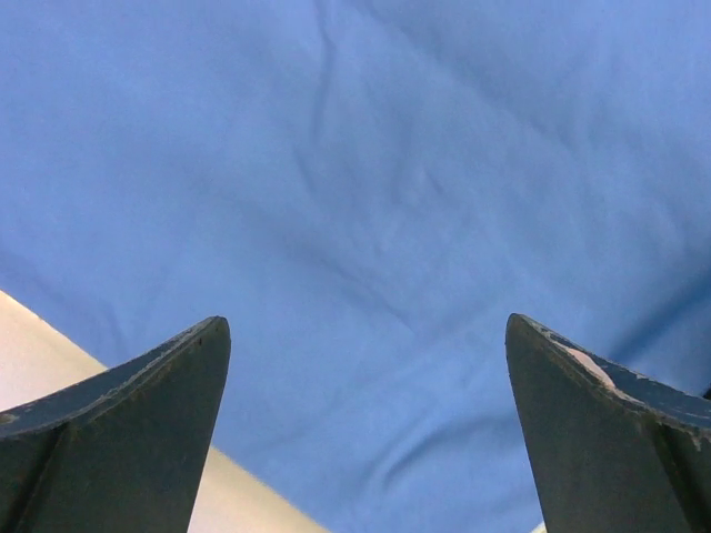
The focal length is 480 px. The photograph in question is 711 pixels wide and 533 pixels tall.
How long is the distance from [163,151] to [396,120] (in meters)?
0.143

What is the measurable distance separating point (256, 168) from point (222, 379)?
6.82 inches

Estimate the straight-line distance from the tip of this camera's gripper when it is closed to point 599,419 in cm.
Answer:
7.6

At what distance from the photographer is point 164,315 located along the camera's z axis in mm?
331

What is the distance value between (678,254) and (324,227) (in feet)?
0.662

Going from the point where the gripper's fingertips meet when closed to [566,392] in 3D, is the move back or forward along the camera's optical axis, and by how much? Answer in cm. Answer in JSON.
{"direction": "back", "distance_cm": 4.8}

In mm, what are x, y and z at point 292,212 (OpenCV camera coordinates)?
(-38, -33, 294)

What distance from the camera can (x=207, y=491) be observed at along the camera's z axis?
1.168ft

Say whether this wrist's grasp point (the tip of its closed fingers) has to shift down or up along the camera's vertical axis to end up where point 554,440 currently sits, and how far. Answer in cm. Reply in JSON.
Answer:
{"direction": "down", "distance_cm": 2.1}

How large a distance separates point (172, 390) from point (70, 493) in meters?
0.036

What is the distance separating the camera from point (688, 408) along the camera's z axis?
2.99 inches

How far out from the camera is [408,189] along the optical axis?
27.7 centimetres

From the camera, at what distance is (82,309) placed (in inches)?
13.54

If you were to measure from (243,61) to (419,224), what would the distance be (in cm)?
13.6

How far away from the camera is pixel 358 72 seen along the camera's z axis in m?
0.263

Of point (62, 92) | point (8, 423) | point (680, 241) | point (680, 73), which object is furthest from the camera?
point (62, 92)

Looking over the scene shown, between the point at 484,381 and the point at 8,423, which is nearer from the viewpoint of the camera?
the point at 8,423

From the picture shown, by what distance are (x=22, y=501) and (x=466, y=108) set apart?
0.818 ft

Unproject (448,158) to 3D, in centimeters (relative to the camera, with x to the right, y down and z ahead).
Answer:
(5.2, -6.1, 26.8)

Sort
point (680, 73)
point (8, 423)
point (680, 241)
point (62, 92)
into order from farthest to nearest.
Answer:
point (62, 92)
point (680, 241)
point (680, 73)
point (8, 423)

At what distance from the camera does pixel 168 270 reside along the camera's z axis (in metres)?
0.321

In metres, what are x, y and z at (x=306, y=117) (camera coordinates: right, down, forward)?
(-0.028, -0.085, 0.275)

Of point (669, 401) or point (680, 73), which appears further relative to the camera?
point (680, 73)

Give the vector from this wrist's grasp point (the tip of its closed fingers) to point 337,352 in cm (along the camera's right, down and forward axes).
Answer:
(-1.5, 3.7, 16.7)

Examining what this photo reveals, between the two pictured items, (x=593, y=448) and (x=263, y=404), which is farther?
(x=263, y=404)

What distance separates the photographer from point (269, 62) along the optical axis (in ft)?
0.885

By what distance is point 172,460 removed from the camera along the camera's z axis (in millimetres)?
107
